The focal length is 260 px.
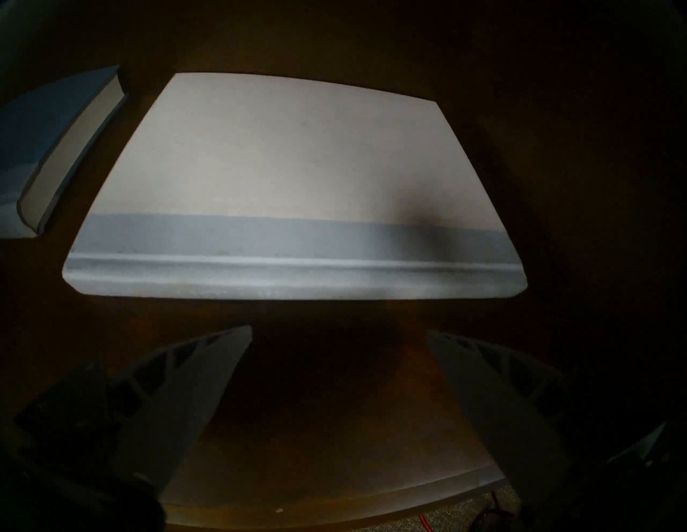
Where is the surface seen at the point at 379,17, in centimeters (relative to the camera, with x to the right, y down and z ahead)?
(3.1, -19.0, 17.1)

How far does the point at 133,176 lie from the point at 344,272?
5.00 inches

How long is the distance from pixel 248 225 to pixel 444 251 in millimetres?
102

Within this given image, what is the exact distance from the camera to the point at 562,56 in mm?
117

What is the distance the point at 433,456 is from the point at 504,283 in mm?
96

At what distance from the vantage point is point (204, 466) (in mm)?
89

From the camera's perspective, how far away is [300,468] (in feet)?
0.314

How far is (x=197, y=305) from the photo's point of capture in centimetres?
12.1

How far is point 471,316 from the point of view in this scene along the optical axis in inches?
5.68

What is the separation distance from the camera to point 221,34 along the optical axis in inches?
6.64

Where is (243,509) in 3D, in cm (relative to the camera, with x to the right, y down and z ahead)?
(-3.8, 9.8, 8.6)

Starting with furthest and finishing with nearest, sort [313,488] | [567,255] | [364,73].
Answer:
[364,73] > [567,255] > [313,488]

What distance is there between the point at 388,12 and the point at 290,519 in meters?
0.314

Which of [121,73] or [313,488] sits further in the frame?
[121,73]

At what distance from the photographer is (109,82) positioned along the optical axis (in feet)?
0.529

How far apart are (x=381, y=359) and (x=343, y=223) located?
70 millimetres

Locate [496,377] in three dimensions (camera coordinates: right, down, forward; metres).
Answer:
(0.046, 0.033, 0.071)

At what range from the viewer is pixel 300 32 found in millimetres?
177

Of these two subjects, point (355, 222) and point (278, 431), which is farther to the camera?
point (355, 222)

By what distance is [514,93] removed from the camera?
6.45 inches

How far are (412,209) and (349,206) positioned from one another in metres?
0.038

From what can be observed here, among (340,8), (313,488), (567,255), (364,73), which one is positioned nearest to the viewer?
(313,488)

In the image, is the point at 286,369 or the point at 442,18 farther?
the point at 442,18
